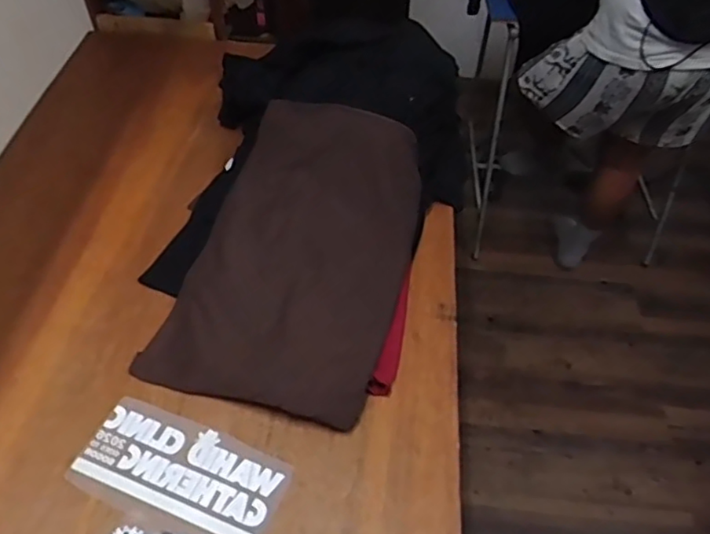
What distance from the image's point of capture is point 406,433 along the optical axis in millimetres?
889

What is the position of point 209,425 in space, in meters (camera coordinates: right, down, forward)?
(-0.207, 0.226, 0.893)

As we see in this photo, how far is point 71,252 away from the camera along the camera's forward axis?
109.9 centimetres

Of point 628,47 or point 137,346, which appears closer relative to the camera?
point 137,346

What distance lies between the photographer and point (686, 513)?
1.62m

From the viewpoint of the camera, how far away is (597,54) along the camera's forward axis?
1489 mm

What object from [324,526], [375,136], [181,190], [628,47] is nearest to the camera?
[324,526]

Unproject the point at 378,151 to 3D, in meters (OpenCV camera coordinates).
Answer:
(0.039, -0.192, 1.028)

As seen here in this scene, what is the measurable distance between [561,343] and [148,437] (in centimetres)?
144.8

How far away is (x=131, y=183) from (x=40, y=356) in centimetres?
39.7

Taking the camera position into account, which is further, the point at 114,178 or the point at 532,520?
the point at 532,520

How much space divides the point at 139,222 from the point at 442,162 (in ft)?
1.94

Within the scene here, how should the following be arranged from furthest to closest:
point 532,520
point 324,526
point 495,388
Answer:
point 495,388, point 532,520, point 324,526

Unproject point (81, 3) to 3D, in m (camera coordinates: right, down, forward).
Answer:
(-0.664, -0.639, 1.509)

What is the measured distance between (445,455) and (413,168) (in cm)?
47.8

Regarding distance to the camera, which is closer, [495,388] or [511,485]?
[511,485]

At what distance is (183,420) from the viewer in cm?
90.0

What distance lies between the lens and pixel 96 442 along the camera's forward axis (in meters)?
0.88

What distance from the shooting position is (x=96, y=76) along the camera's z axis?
1.44 m

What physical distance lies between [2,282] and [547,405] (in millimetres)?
1438

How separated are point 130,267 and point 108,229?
0.378 feet

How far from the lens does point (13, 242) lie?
111.8 centimetres

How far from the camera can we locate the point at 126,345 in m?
0.97
